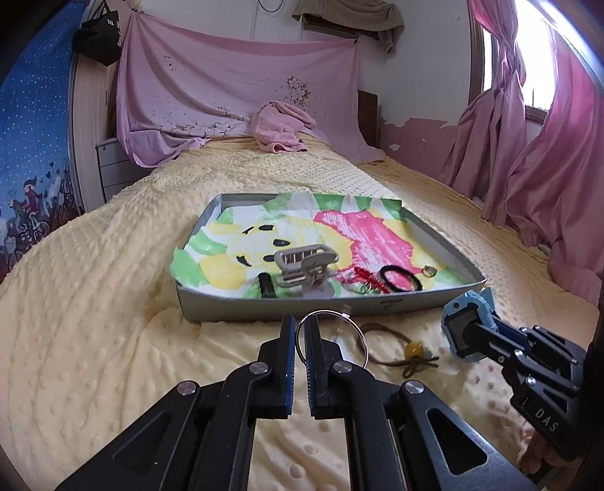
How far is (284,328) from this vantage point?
0.107 m

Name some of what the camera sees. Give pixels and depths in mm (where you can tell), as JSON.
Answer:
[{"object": "red cord", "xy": [364, 276]}, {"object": "grey tray", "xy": [302, 302], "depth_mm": 176}, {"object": "watch", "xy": [472, 304], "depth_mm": 134}, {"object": "amber bead", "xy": [413, 349], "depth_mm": 162}, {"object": "black hair tie", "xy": [400, 278]}]

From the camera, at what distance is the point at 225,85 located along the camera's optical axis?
3.599ft

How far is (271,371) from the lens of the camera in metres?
0.077

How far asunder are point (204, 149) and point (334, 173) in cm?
65.5

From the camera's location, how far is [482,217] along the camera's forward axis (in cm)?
69.9

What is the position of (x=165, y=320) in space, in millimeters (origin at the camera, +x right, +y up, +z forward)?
(-115, -50, 174)

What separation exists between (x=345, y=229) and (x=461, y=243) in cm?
41.2

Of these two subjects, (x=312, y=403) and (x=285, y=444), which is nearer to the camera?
(x=312, y=403)

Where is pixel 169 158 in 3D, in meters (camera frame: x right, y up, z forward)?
(-0.649, 0.526, 0.956)

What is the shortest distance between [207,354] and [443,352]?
0.200m

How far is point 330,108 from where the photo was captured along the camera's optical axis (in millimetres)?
1370

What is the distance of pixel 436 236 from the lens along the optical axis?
332 mm

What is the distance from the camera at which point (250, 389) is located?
67 millimetres

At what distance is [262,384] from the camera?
0.073 meters

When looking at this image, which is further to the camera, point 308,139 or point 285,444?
point 308,139

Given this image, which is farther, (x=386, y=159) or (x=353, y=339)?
(x=386, y=159)

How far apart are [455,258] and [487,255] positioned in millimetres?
357
